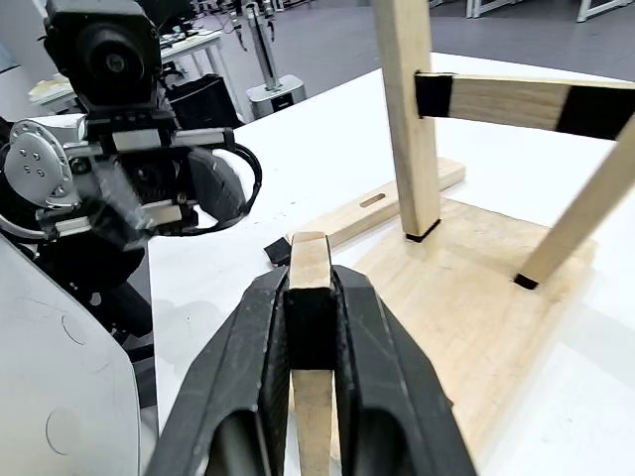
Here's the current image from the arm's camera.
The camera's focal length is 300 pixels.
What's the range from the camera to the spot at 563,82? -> About 152 mm
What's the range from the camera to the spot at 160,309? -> About 325 mm
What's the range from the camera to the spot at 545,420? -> About 175 mm
